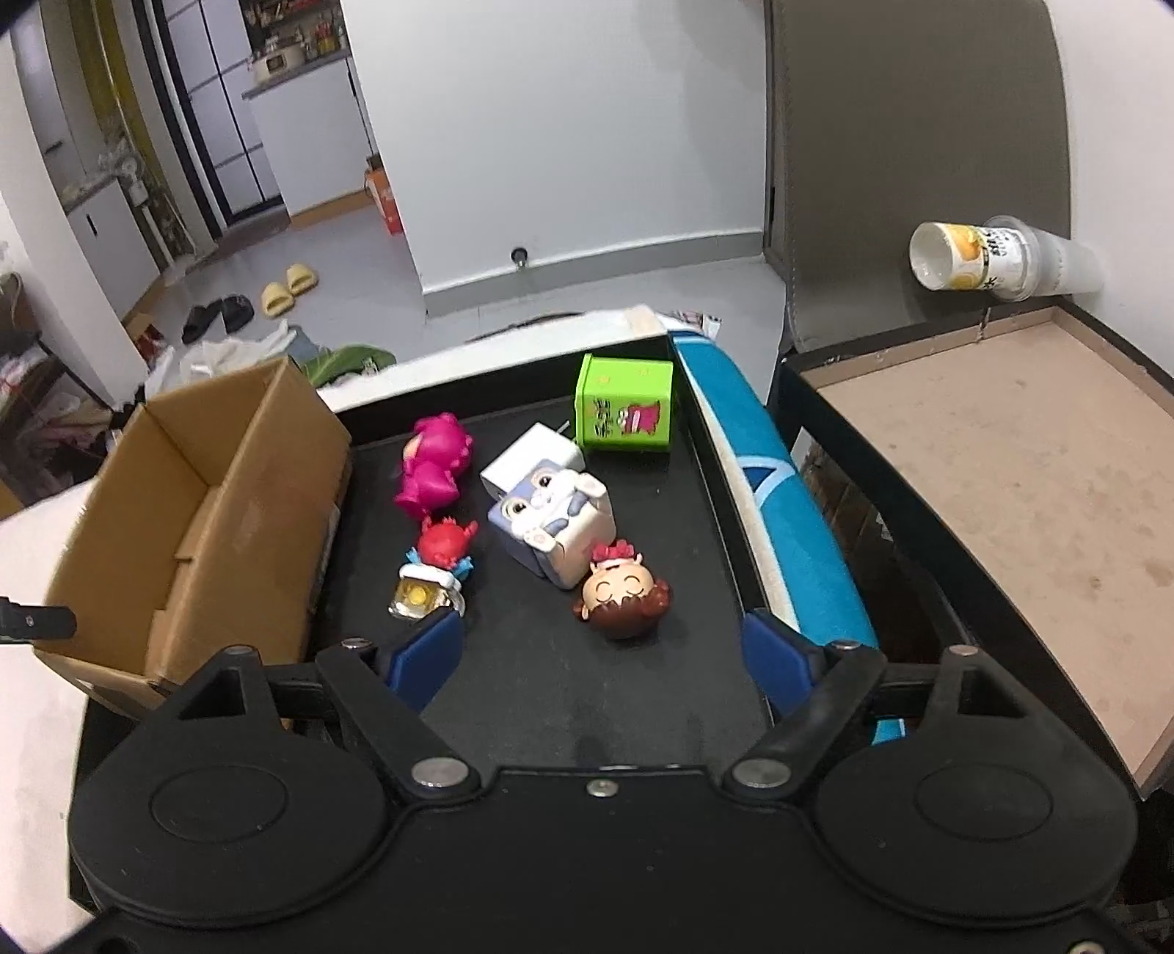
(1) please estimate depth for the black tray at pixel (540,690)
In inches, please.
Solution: 9.8 in
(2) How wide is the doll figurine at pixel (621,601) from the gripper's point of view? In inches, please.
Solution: 1.5 in
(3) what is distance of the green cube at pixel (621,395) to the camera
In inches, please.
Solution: 11.4 in
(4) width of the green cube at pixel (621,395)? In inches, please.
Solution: 2.0 in
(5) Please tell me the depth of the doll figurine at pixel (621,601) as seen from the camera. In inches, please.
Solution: 9.4 in
